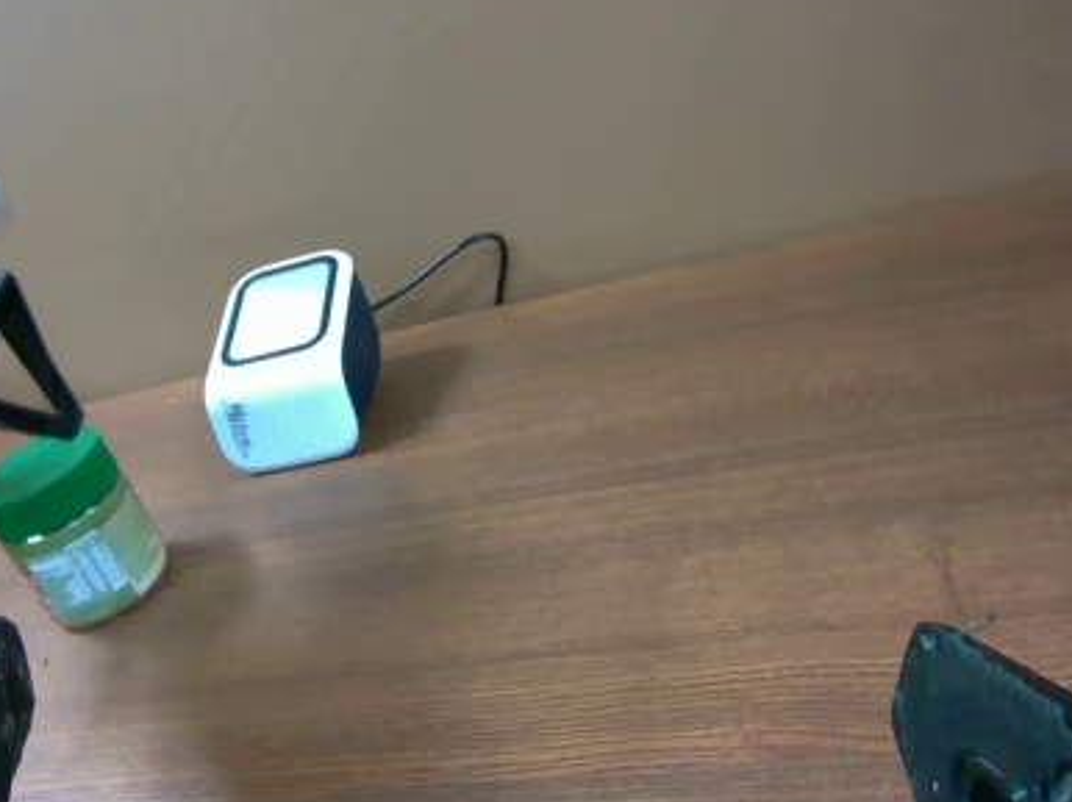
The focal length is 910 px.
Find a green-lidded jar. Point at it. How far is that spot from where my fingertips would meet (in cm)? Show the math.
Where the fingertips would meet: at (461, 663), depth ≈ 9.5 cm
Green-lidded jar: at (62, 506), depth ≈ 42.8 cm
Forward = object depth - fingertip depth = 42.8 - 9.5 = 33.3 cm
Right of the fingertips ≈ -19.1 cm
Down from the fingertips ≈ 4.8 cm
Straight-line distance = sqrt(forward^2 + right^2 + down^2) = sqrt(33.3^2 + (-19.1)^2 + 4.8^2) = 38.7 cm
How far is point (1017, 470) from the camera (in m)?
0.35
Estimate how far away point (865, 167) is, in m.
0.57
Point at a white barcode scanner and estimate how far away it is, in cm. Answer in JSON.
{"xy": [295, 351], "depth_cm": 52.1}
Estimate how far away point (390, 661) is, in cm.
36.5
